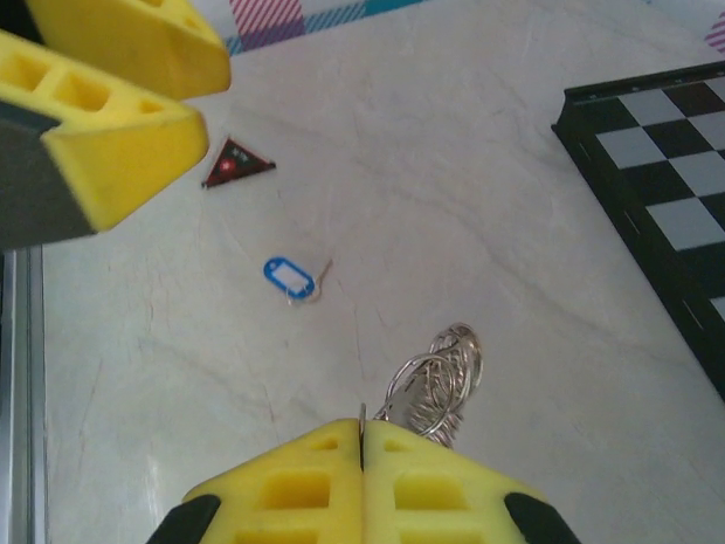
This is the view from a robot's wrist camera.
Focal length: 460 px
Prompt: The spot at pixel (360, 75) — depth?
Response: 50.4 centimetres

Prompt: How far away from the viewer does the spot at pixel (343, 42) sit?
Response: 54.0 centimetres

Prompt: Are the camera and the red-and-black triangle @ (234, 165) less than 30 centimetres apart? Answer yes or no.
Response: no

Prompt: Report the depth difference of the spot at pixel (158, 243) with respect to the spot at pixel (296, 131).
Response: -6.7 centimetres

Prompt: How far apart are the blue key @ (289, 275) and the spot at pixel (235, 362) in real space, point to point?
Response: 7.9 centimetres

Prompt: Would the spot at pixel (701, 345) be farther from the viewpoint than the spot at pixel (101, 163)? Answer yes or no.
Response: yes

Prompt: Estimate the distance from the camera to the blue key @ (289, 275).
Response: 36.6 centimetres

